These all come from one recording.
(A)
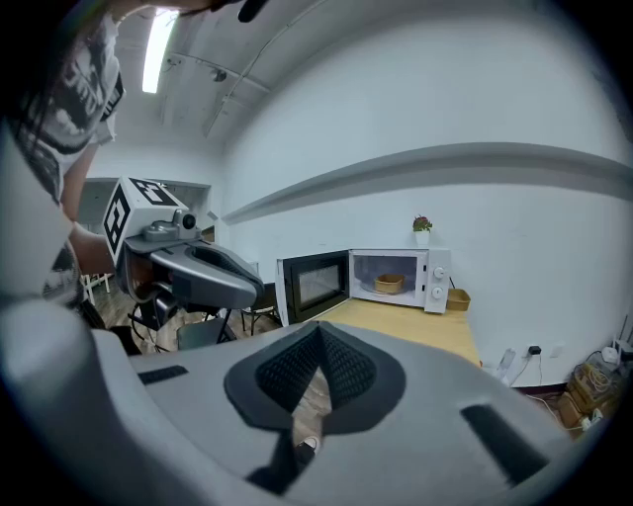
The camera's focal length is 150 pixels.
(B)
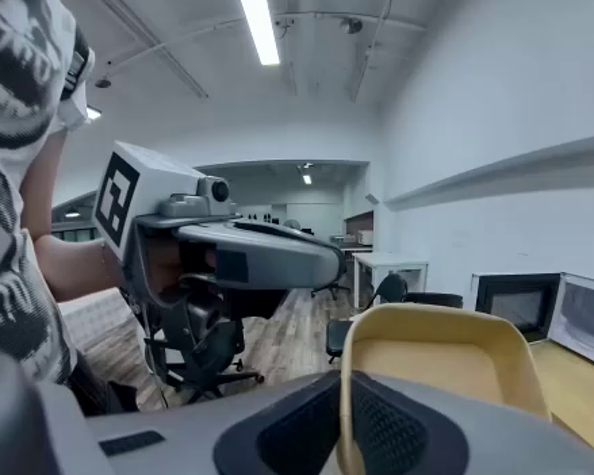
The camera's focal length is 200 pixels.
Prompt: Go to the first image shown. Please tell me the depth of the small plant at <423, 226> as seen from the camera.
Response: 0.66 m

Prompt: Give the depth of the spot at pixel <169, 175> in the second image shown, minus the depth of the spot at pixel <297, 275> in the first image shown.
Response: -0.35 m

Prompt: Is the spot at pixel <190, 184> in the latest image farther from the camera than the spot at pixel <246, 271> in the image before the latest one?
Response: yes

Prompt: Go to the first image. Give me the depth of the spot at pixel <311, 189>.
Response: 1.29 m

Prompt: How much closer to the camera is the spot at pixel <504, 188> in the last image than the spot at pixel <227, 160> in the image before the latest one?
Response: 1.49 m

